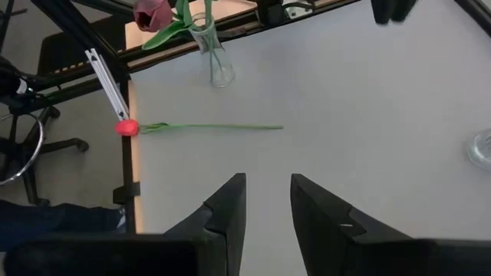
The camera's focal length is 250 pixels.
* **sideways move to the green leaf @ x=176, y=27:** 3.9 inches to the left.
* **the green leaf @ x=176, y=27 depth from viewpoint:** 12.1 inches.
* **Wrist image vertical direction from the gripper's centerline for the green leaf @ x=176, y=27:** Up.
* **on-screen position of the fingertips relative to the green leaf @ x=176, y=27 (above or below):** Below.
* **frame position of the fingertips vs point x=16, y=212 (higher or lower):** Higher.
